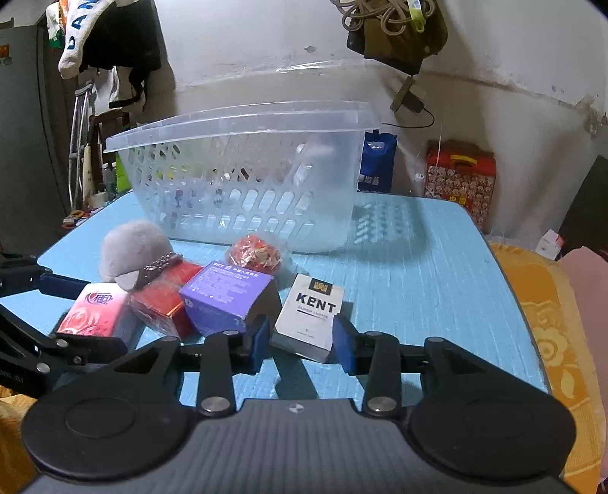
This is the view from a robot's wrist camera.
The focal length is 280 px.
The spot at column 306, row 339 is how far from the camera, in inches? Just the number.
5.5
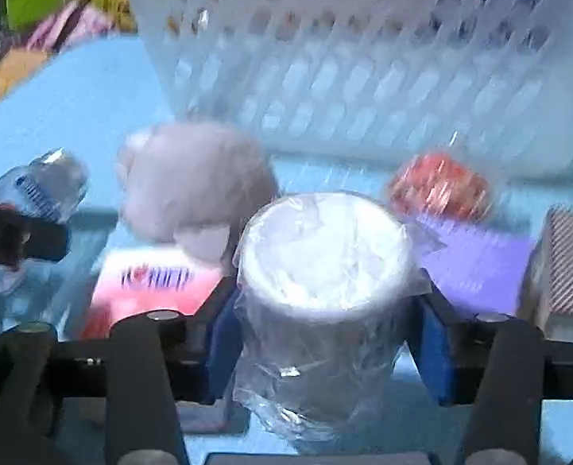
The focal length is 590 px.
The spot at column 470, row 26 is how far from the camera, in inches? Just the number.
9.3
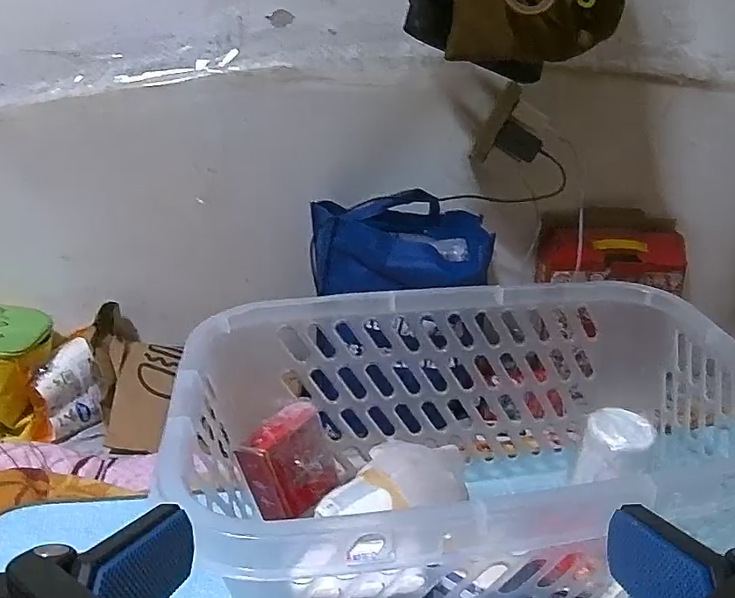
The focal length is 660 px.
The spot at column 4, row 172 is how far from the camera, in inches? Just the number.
36.8
